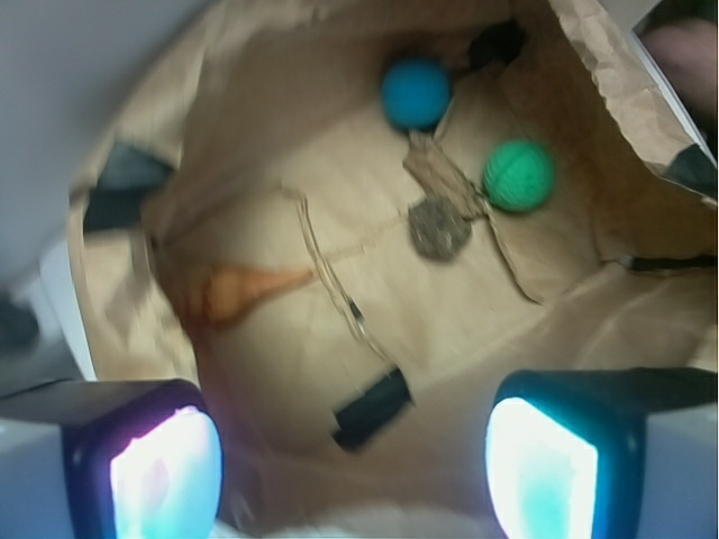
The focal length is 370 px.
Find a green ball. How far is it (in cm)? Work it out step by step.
Location: (520, 174)
Endpoints: (484, 176), (555, 176)
Apparent size = 555 - 484 = 71 px
Actual size ≈ 3.8 cm
Distance = focal length × actual size / apparent size = 370 × 3.8 / 71 = 19.8 cm
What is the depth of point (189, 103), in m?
0.139
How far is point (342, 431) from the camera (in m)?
0.223
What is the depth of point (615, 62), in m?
0.120
